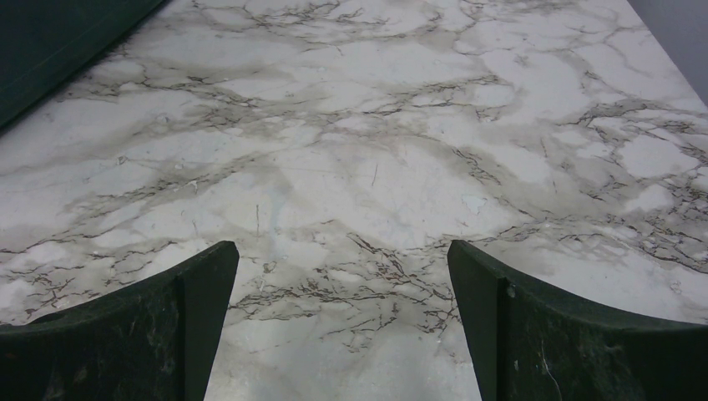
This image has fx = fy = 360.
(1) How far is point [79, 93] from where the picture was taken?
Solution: 28.5 cm
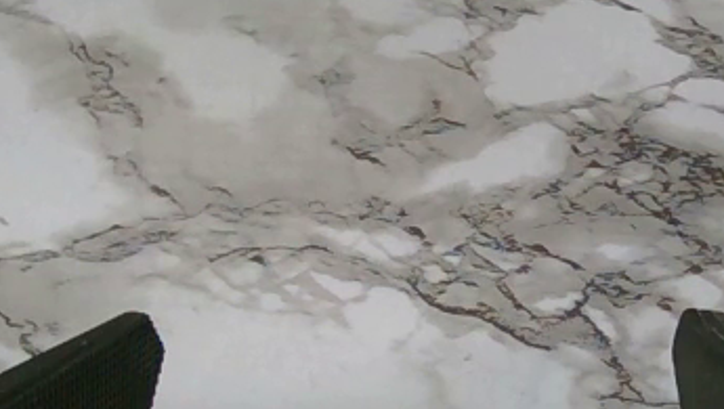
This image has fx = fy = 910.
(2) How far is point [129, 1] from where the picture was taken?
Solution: 29.3 cm
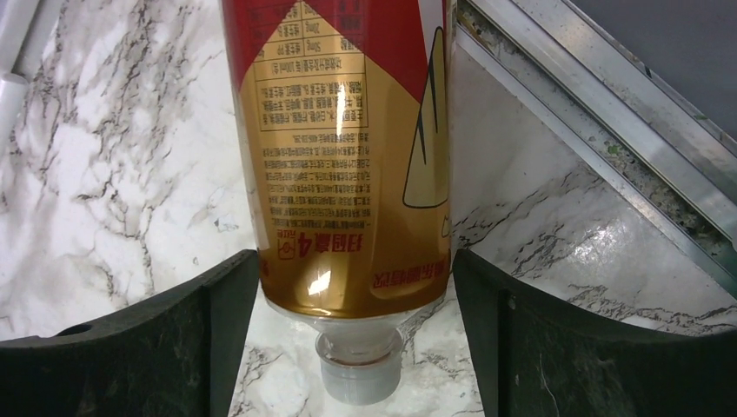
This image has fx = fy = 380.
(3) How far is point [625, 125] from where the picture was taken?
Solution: 13.2 cm
